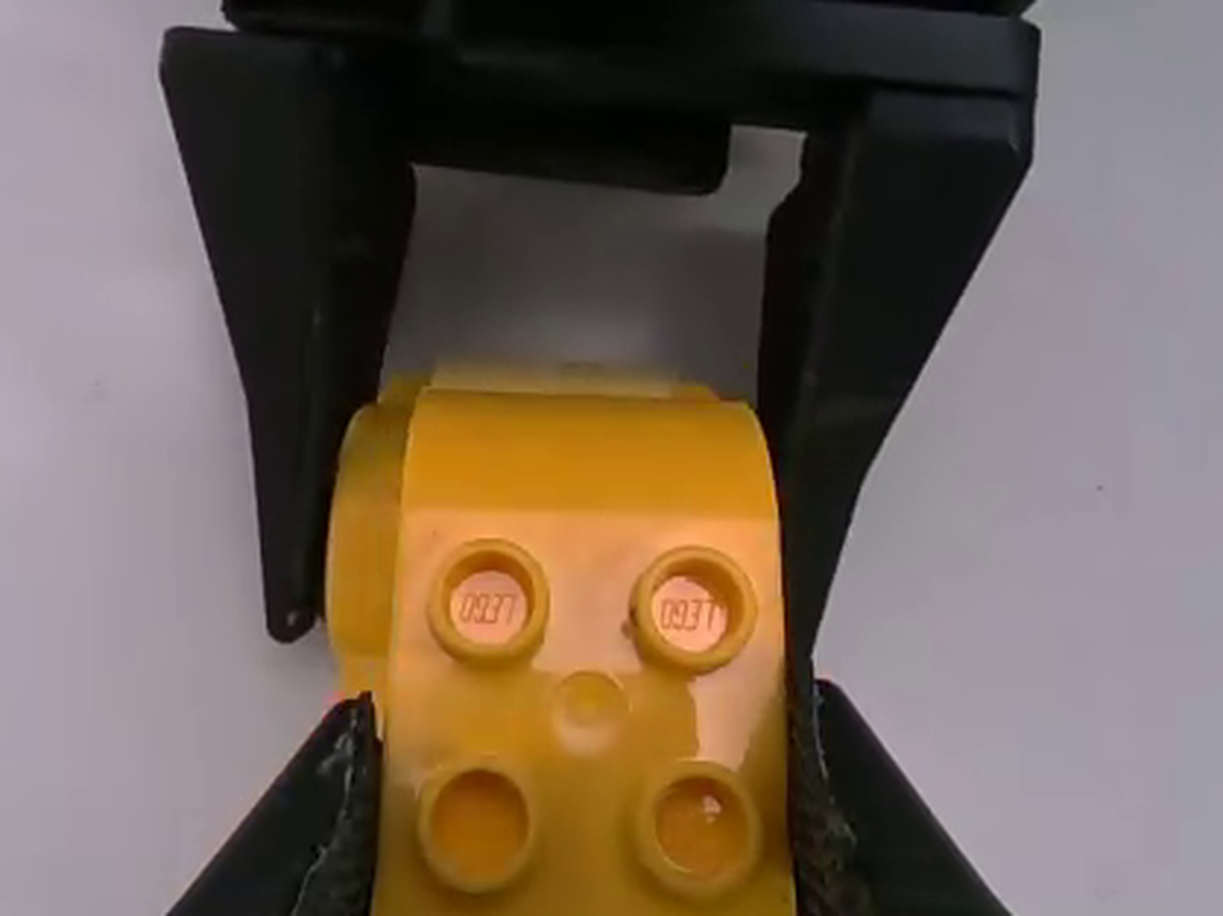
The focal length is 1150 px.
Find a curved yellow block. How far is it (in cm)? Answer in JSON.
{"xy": [583, 899], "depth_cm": 8.6}
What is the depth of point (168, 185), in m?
0.20
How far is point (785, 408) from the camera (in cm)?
14.4
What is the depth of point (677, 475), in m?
0.10
